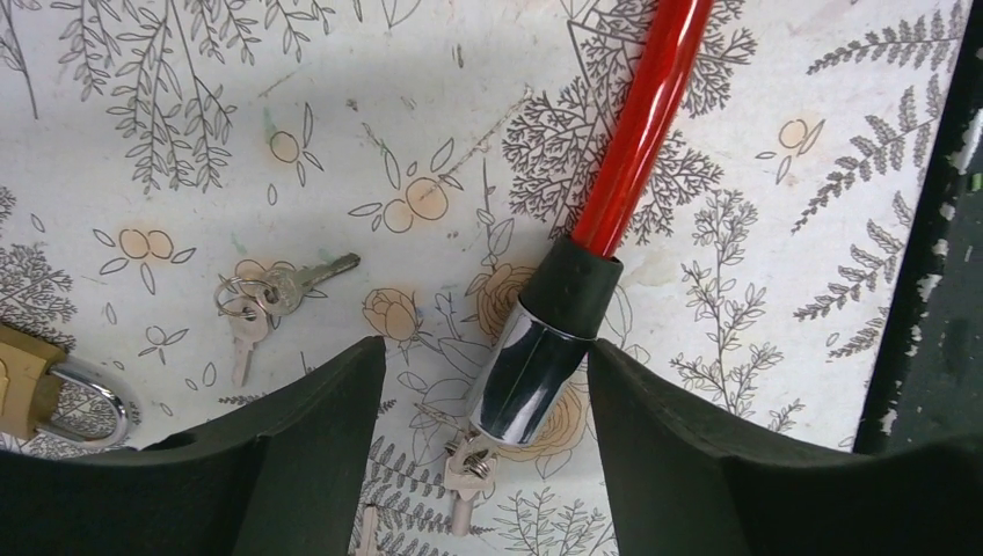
Q1. How far should you strafe to line up with the chrome barrel located at (533,371)? (in inches)
A1. 0.5 inches right

Q2. Relative distance to fingertips: is the keys located at (268,294) or the brass padlock located at (52,387) closer?
A2. the keys

